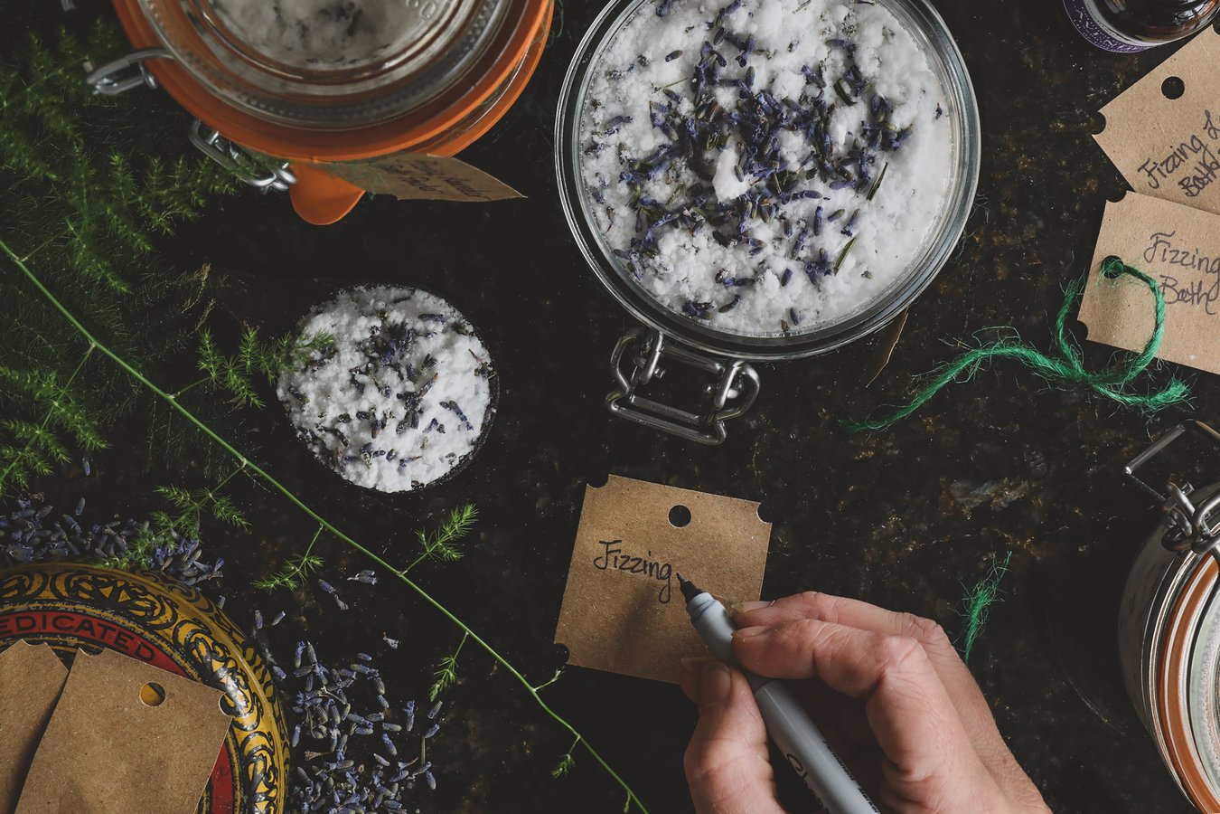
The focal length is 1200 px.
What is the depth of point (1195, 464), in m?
0.313
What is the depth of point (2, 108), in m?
0.273
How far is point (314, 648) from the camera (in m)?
0.317
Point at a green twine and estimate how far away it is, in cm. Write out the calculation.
Pixel: (1064, 363)
Endpoints: (844, 421), (1164, 336)
Size in pixels = √((1164 - 844)² + (421 - 336)²) = 331 px
Real size ≈ 8.5 cm
Depth = focal length × real size / size in pixels = 1200 × 8.5 / 331 = 30.8 cm
